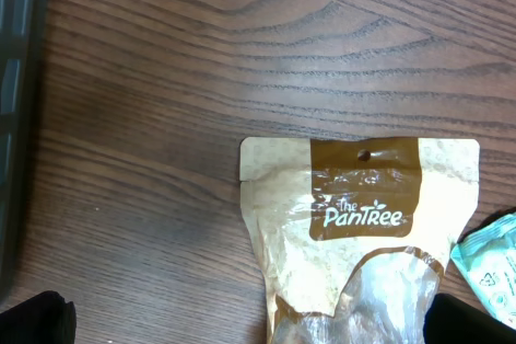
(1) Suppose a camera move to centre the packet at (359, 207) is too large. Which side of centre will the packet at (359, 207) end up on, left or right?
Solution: left
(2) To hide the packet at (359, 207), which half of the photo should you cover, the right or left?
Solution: right
